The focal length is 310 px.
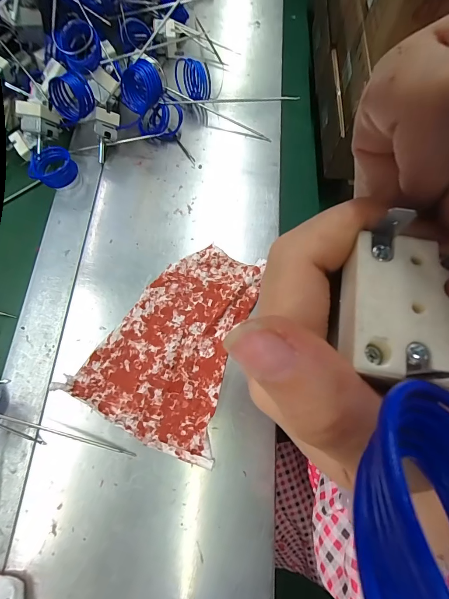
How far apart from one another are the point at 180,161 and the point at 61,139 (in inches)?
5.82

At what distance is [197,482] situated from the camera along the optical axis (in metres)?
0.272

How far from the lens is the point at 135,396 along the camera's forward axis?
0.955ft

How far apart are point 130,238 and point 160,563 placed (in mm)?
305

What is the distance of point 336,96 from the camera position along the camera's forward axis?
0.989m

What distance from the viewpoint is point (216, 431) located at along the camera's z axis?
0.949 feet

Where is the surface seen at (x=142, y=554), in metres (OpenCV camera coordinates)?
(-0.068, 0.210, 0.256)

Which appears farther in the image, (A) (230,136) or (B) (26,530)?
(A) (230,136)

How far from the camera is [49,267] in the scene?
33.8 cm

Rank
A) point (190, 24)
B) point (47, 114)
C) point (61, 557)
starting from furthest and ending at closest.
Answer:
point (190, 24) > point (47, 114) > point (61, 557)

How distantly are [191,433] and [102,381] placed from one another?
98mm

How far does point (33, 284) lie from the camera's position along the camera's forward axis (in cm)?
33.1

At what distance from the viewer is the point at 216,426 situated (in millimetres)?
291

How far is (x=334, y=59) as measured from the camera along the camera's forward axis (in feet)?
3.308

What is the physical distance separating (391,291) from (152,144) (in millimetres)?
392

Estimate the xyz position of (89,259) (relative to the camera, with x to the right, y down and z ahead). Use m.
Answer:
(-0.147, -0.044, 0.339)

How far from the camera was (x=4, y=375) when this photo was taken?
0.992ft

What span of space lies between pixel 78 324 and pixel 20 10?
36.2cm

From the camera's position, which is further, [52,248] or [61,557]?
[52,248]

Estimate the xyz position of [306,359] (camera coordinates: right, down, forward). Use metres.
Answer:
(0.017, 0.012, 0.065)

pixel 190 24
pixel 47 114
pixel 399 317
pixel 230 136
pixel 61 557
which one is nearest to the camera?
pixel 399 317

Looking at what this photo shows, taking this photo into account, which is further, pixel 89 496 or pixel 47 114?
pixel 47 114

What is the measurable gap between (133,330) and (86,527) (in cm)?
17.0
